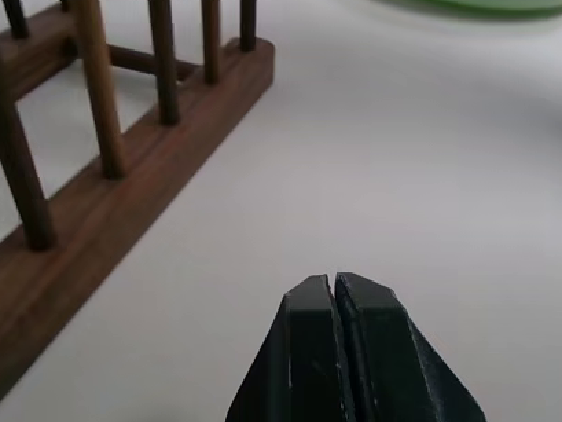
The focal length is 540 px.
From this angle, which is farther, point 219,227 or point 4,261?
point 219,227

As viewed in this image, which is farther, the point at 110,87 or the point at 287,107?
the point at 287,107

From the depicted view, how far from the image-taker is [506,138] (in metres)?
0.254

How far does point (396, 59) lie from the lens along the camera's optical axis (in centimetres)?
30.8

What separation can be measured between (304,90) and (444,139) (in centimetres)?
7.4

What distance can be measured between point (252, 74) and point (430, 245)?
116mm

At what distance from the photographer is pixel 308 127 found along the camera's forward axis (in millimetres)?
251

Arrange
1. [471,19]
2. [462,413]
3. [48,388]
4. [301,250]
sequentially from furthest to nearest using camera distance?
[471,19], [301,250], [48,388], [462,413]

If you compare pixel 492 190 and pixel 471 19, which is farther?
pixel 471 19

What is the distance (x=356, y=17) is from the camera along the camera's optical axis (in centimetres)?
35.1

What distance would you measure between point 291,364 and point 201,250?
0.124m

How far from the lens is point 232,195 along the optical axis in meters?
0.212

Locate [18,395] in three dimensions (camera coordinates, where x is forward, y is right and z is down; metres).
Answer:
(0.142, -0.071, 0.050)

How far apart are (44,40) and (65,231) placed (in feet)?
0.460

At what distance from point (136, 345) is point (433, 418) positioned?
0.114 meters

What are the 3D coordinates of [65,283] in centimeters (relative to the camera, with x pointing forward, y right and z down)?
(15.9, -6.4, 2.2)

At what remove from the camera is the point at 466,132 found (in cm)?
25.5

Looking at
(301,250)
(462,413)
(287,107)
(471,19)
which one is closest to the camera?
(462,413)

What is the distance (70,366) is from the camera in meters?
0.150

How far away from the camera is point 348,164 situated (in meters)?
0.232

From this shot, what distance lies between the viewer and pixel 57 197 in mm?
179

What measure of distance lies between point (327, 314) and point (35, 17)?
0.889 ft

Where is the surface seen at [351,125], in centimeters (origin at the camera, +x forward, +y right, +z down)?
(25.4, 3.2, -3.9)
